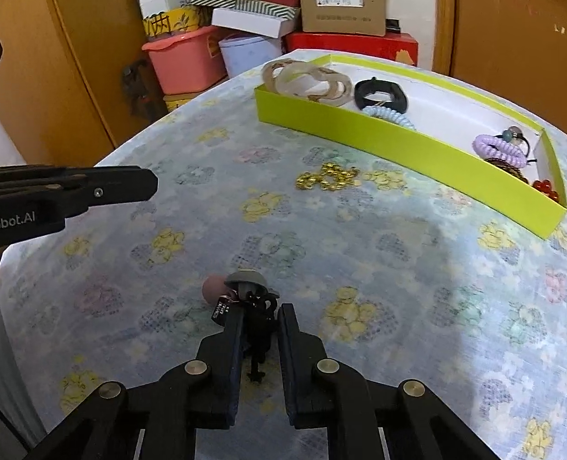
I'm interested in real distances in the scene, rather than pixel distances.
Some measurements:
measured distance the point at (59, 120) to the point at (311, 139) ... 74 cm
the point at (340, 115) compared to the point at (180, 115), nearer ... The point at (340, 115)
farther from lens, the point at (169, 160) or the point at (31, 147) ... The point at (31, 147)
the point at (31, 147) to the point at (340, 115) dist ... 87 cm
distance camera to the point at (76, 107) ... 56 cm
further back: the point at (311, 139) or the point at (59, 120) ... The point at (59, 120)
